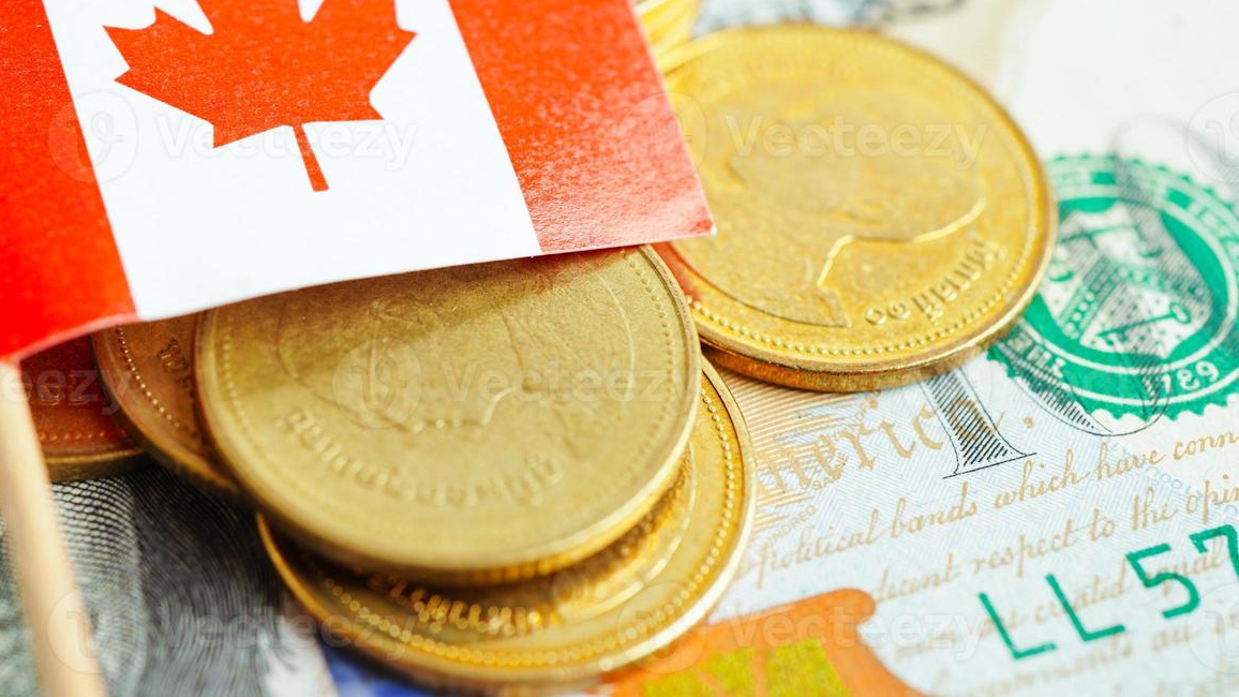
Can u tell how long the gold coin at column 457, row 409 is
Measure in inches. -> 0.8 inches
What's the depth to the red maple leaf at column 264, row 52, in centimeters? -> 9.4 centimeters
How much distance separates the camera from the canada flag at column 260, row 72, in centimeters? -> 9.3 centimeters
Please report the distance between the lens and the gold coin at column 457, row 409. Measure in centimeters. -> 9.0 centimeters
